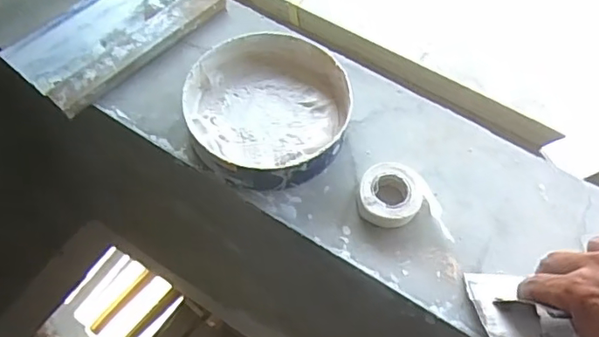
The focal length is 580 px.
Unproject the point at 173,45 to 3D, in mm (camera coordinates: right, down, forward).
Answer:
(-127, -123, 579)

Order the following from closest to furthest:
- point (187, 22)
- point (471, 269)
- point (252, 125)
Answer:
point (471, 269) → point (252, 125) → point (187, 22)

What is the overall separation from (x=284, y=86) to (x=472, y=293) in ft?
0.82

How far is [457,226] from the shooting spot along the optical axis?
49.0 cm

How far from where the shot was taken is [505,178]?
1.674 ft

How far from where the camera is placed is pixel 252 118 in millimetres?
530

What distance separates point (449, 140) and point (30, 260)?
0.83m

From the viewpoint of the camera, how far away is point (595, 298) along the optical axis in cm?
33.7

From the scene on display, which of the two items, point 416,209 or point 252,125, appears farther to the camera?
point 252,125

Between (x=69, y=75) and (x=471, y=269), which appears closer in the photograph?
(x=471, y=269)

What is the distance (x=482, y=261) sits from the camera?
0.48 meters

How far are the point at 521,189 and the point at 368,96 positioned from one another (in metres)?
0.16

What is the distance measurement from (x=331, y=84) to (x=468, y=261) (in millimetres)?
205

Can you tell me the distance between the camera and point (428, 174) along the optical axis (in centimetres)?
50.9

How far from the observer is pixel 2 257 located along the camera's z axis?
95.8 centimetres

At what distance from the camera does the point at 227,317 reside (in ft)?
3.53

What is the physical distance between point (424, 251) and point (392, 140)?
111 millimetres

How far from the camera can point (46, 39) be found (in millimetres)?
587

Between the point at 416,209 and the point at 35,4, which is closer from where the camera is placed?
the point at 416,209

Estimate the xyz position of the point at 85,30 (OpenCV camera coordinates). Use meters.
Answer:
(-0.219, -0.141, 0.589)

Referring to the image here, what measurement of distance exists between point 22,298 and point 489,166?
929 millimetres

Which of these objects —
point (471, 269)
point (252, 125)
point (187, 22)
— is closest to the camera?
point (471, 269)

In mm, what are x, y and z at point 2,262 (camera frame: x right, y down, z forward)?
(-498, 157, 964)
